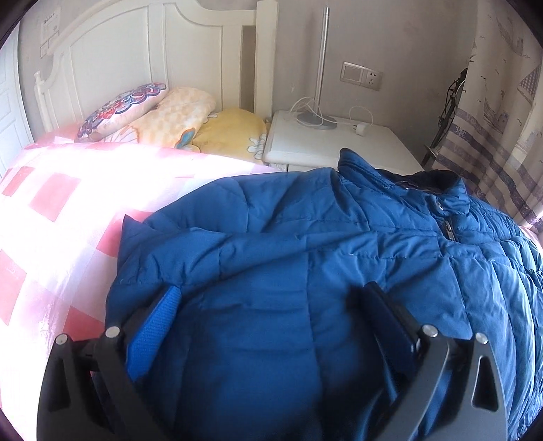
1. What's the straight distance from pixel x=435, y=302 over to pixel x=202, y=366 (centimetres)?
13.3 cm
2. Which is at a greater distance from the camera, pixel x=445, y=235 or pixel x=435, y=302?
pixel x=445, y=235
3. Let me know whether pixel x=120, y=206 is farther from the camera than 6.9 cm. (yes/no)
yes
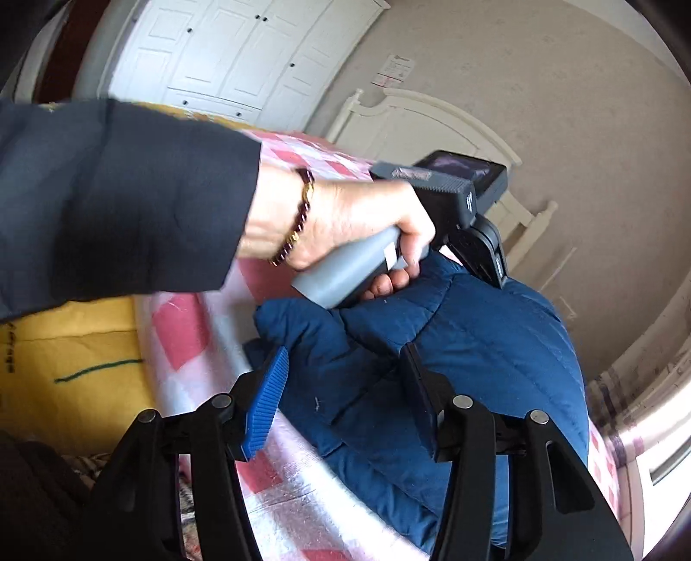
4. What's the straight distance from pixel x=289, y=215 over to pixel x=489, y=238 (centimetres)?
14.6 cm
5. Which is at a greater distance from the camera, pixel x=289, y=215 or pixel x=485, y=144?
pixel x=485, y=144
6. Let me know whether pixel x=456, y=95 is farther from the camera than 90 cm. (yes/no)
yes
